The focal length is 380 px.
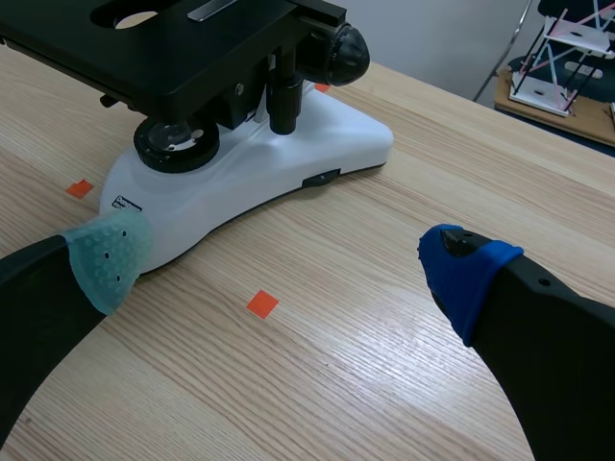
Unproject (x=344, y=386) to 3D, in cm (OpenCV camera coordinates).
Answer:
(2.3, 11.8, 27.9)

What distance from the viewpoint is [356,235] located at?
1.174 ft

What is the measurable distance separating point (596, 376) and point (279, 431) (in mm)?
238

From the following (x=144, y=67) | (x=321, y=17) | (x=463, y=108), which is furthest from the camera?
(x=463, y=108)

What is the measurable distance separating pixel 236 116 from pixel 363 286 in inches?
7.04

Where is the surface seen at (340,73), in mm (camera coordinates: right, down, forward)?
(20, -118, 284)

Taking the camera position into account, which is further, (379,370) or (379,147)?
(379,147)

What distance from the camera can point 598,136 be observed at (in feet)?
3.141

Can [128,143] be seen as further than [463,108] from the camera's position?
No

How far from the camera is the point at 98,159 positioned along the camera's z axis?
38.4cm

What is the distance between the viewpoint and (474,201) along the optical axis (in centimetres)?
39.5

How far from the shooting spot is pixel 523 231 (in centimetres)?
37.6

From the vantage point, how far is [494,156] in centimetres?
43.8

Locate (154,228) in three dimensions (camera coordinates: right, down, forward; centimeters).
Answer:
(-12.0, 0.0, 28.1)

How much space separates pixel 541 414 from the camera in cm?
7.6

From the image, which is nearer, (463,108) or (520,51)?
(463,108)

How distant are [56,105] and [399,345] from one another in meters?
0.451

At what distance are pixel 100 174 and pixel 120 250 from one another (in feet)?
1.049

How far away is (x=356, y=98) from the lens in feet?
1.570

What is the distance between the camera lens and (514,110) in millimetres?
1022

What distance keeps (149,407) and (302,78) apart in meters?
0.267

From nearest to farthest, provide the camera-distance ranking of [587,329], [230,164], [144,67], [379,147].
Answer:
[587,329]
[144,67]
[230,164]
[379,147]

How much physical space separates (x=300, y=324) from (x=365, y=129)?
19.8 cm
